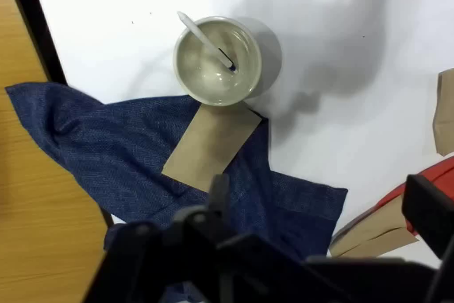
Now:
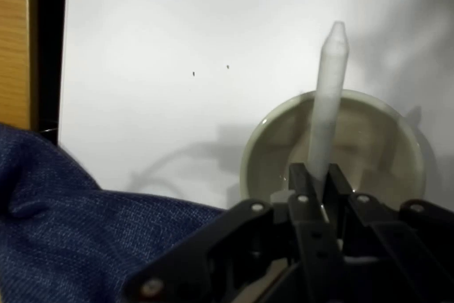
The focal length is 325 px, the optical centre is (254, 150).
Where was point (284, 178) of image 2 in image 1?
[201, 67]
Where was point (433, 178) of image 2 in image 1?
[278, 45]
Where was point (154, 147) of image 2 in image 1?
[125, 71]
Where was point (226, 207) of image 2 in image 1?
[177, 93]
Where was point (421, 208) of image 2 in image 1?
on the gripper
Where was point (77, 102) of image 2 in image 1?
[70, 57]
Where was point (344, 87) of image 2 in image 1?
[217, 7]
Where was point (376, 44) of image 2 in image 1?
out of view
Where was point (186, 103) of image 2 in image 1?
[134, 40]
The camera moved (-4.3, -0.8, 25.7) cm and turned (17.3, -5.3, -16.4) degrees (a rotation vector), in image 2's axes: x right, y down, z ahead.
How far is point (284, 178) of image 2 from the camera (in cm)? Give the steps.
Same point in image 1: (201, 67)
Lens distortion: small
Corrected for the turn = (201, 67) rotated by (-17.3, 5.3, 16.4) degrees = (243, 159)
Disparity in x = 243 − 284 = -41 px
Pixels from centre = 243 − 254 = -11 px
Depth = (focal length × move right − pixels from centre × move ahead) / disparity = (325 × (-4.3) − (-11) × 25.7) / (-41) = (-1397.5 − (-282.7)) / (-41) = -1114.8 / (-41) = 27.2 cm
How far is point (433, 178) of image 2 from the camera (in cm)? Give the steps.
Same point in image 1: (278, 45)
Lens distortion: small
Corrected for the turn = (278, 45) rotated by (-17.3, 5.3, 16.4) degrees = (321, 159)
Disparity in x = 321 − 433 = -112 px
Pixels from centre = 321 − 254 = 67 px
Depth = (focal length × move right − pixels from centre × move ahead) / disparity = (325 × (-4.3) − 67 × 25.7) / (-112) = (-1397.5 − 1721.9) / (-112) = -3119.4 / (-112) = 27.9 cm
